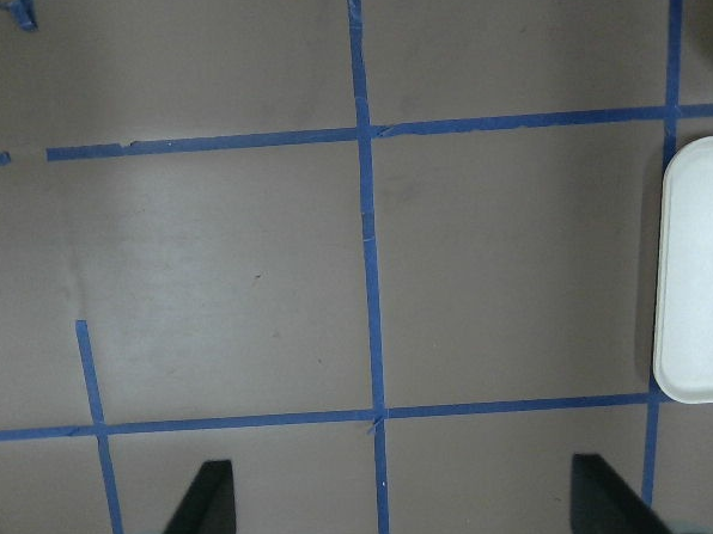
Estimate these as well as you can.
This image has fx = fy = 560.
<question>Checking: how far is the surface at <64, 327> from the surface at <382, 203>? A rough figure will do.</question>
<answer>287 millimeters</answer>
<question>Now find how far the surface at <415, 258> is from the surface at <113, 61>. A rough figure will do.</question>
<answer>278 millimeters</answer>
<question>Depth of the surface at <415, 258> from the viewer? A rough figure will do.</question>
<answer>453 millimeters</answer>
<question>How far off is the surface at <64, 327> from whoever took this picture? A rough figure will do.</question>
<answer>468 millimeters</answer>
<question>Relative to the camera, is the surface at <113, 61> farther off than the surface at <236, 476>? Answer yes or no.</question>
<answer>No</answer>
<question>How far away does the surface at <464, 114> sit from the point where this was shot? A rough figure will do.</question>
<answer>428 millimeters</answer>
<question>What's the depth to the surface at <74, 190>? A rough figure will do.</question>
<answer>443 millimeters</answer>
